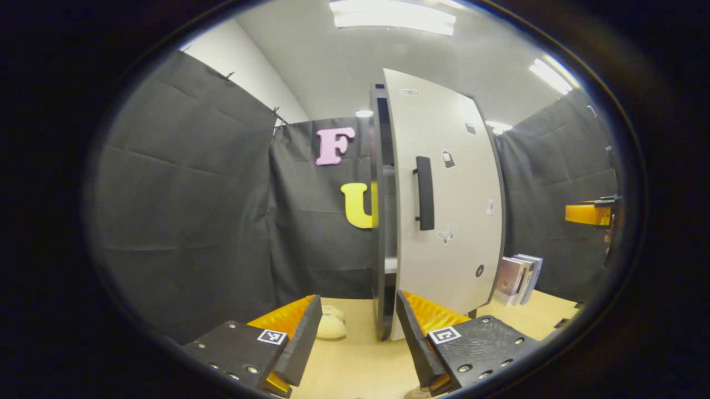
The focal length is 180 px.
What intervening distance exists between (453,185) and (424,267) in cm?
20.4

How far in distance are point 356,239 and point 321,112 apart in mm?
3067

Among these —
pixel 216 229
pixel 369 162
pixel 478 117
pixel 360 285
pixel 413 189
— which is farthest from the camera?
pixel 369 162

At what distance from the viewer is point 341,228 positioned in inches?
43.62

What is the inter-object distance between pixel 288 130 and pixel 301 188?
65.9cm

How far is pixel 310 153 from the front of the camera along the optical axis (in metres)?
1.31

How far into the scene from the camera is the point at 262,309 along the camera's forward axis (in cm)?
82.3

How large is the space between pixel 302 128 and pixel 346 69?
156.8 centimetres

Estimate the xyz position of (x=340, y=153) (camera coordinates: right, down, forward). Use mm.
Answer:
(-108, -417, 1313)

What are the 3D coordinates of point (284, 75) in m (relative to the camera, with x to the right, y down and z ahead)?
(-1.064, -2.201, 1.896)

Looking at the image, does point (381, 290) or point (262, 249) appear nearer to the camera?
point (381, 290)

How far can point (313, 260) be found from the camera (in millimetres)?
1047

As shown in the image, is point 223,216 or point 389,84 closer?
point 389,84

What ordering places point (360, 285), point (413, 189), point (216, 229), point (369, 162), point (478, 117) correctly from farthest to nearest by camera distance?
point (369, 162), point (360, 285), point (216, 229), point (478, 117), point (413, 189)

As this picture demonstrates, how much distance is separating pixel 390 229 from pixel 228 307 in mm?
968

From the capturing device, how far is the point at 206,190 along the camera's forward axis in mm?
672

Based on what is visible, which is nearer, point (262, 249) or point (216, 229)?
point (216, 229)

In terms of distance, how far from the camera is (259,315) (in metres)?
0.78

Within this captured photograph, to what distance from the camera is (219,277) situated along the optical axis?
2.095ft

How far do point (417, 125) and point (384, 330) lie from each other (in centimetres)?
69.9

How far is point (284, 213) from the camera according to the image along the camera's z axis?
112.3 centimetres

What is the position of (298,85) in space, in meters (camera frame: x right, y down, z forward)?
(-0.914, -2.153, 2.194)

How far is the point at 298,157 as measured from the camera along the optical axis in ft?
4.21
